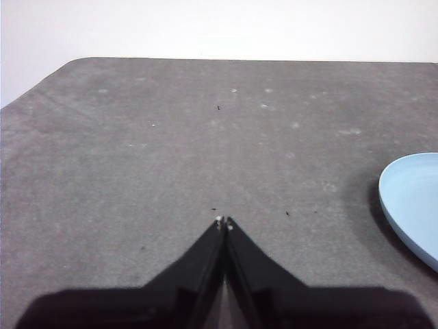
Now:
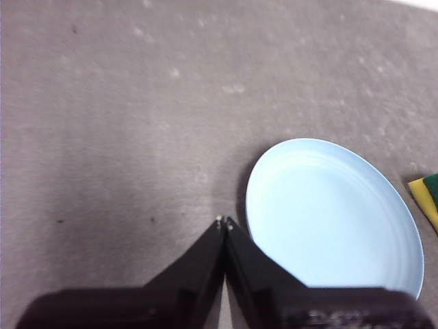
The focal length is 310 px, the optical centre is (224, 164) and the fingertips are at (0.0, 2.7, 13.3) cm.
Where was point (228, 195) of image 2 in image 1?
[361, 201]
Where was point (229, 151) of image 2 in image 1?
[355, 172]
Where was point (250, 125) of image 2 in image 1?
[372, 154]
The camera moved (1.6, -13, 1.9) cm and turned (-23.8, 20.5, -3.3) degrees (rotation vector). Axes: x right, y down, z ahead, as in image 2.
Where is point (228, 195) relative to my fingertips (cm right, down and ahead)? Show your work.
Same point in image 1: (361, 201)
Lens distortion: small
With the camera's turn undone = (361, 201) rotated by (23.8, -20.5, 3.3) degrees = (245, 75)
Disparity in y = 75 - 195 = -120 px
Pixels from centre = 75 - 164 = -89 px
Depth = (focal length * move down - pixels from centre * move ahead) / disparity = (310 * (-13) - (-89) * 1.9) / (-120) = (-4030 - (-169.1)) / (-120) = -3860.9 / (-120) = 32.2 cm
Right of the camera = (x - centre x) * depth / focal length = (228 - 224) * 32.2 / 310 = 0.4 cm
Down from the camera = (y - centre y) * depth / focal length = (195 - 164) * 32.2 / 310 = 3.2 cm
Offset = (right, down, depth) - fingertips = (0.4, 3.2, 32.2) - (0.0, 2.7, 13.3) = (0.4, 0.5, 18.9) cm
Is that point where the fingertips would close? no
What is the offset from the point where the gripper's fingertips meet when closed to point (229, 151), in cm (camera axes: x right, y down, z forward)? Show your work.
Same point in image 1: (355, 172)
Lens distortion: small
With the camera's turn undone = (355, 172) rotated by (23.8, -20.5, 3.3) degrees = (244, 45)
Disparity in y = 45 - 151 = -106 px
Pixels from centre = 45 - 164 = -119 px
Depth = (focal length * move down - pixels from centre * move ahead) / disparity = (310 * (-13) - (-119) * 1.9) / (-106) = (-4030 - (-226.1)) / (-106) = -3803.9 / (-106) = 35.9 cm
Right of the camera = (x - centre x) * depth / focal length = (229 - 224) * 35.9 / 310 = 0.6 cm
Down from the camera = (y - centre y) * depth / focal length = (151 - 164) * 35.9 / 310 = -1.5 cm
Offset = (right, down, depth) - fingertips = (0.6, -1.5, 35.9) - (0.0, 2.7, 13.3) = (0.6, -4.2, 22.6) cm
Is that point where the fingertips would close? no
